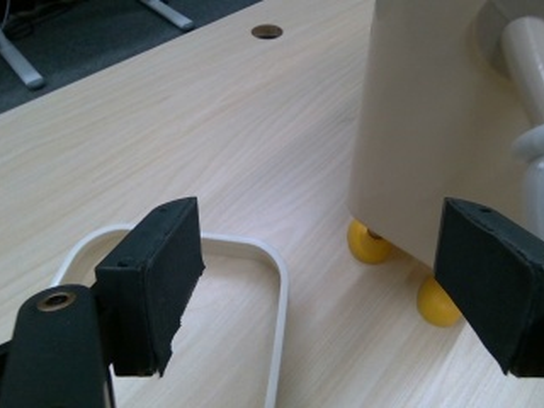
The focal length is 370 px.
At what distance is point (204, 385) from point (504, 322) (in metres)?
0.232

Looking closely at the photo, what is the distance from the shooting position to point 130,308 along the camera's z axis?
70 mm

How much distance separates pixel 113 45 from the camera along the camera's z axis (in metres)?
1.770

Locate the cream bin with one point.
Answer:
(430, 128)

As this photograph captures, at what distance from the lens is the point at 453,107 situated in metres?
0.151

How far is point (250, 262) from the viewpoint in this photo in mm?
317

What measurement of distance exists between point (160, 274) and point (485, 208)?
7.9 centimetres

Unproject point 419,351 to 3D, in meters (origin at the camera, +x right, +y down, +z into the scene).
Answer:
(0.110, 0.110, 0.269)

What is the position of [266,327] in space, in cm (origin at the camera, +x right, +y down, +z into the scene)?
(-0.4, 9.4, 28.2)

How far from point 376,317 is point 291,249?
9.0 cm

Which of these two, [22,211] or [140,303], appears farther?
[22,211]

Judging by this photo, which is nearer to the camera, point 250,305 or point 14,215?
point 250,305

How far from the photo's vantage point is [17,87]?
1544 millimetres

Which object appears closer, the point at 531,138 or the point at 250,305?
the point at 531,138

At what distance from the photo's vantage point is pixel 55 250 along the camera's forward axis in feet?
1.075

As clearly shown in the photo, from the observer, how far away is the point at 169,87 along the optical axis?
48.0 centimetres

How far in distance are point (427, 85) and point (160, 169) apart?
29.8 cm

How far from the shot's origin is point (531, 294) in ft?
0.215
